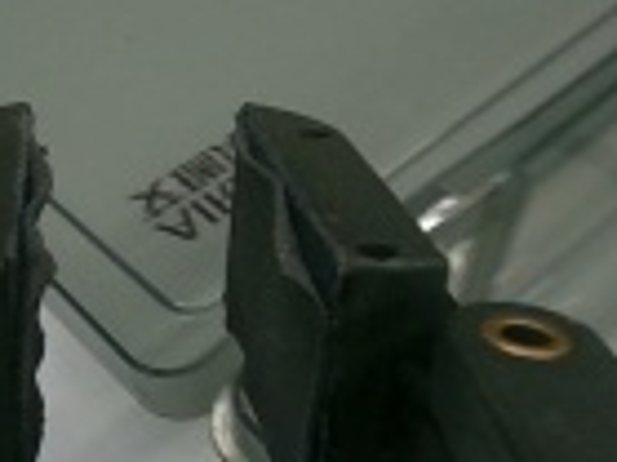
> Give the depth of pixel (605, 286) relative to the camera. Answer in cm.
Approx. 17.5 centimeters
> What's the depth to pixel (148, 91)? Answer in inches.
Approx. 7.7 inches
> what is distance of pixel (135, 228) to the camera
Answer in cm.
Approx. 17.3 centimeters
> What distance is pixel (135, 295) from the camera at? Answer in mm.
Approx. 164 millimeters
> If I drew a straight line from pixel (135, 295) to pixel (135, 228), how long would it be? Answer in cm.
Approx. 1.5 centimeters
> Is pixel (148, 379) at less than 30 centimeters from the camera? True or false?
True
